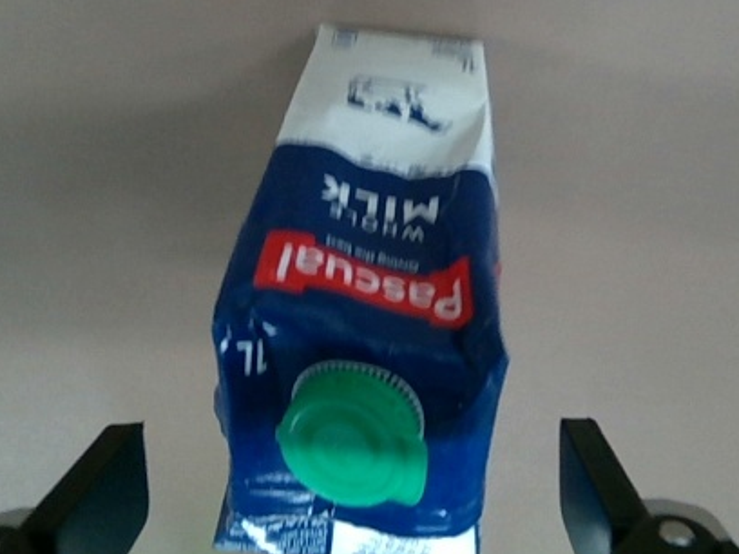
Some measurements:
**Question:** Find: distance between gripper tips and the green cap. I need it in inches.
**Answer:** 0.4

